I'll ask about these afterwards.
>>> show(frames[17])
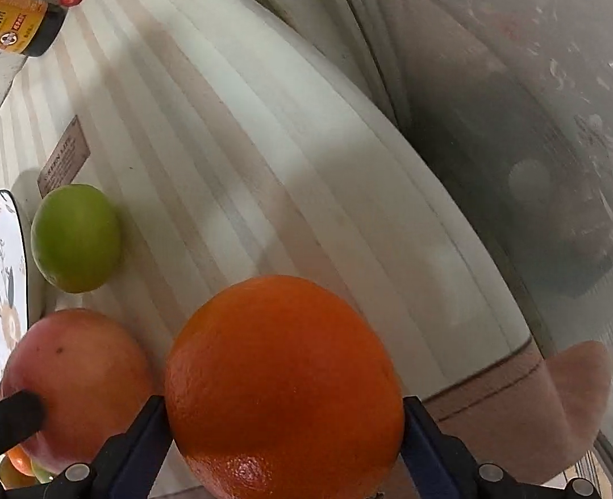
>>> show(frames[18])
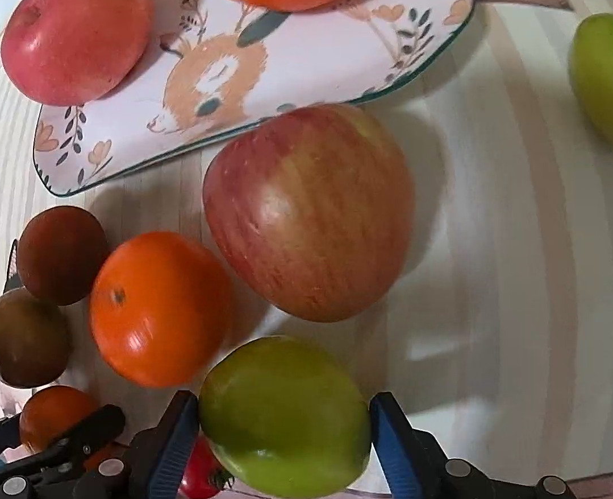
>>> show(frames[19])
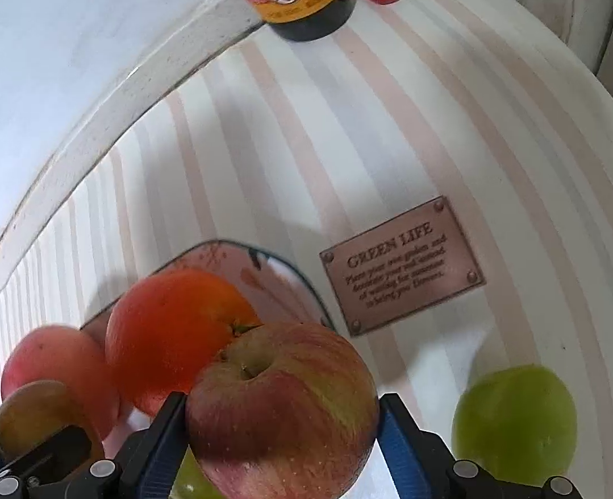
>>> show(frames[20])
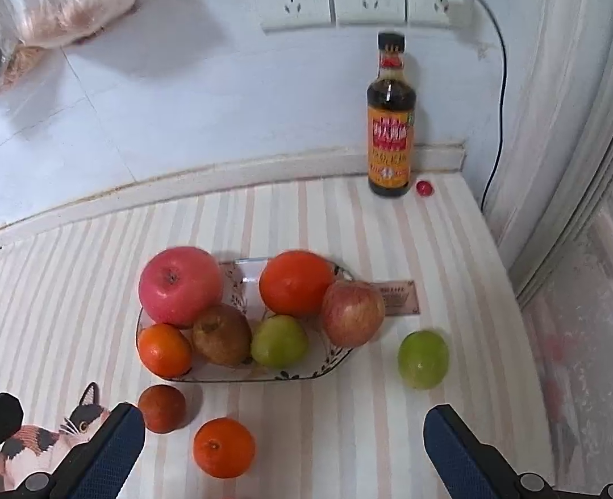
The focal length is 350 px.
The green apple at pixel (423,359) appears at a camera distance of 31.9 centimeters.
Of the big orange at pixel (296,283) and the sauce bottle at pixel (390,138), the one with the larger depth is the sauce bottle.
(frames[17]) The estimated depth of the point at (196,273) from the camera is 16.8 centimeters.
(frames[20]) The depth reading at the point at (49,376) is 39.1 centimeters.
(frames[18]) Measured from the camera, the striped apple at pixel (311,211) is 8.0 centimeters away.
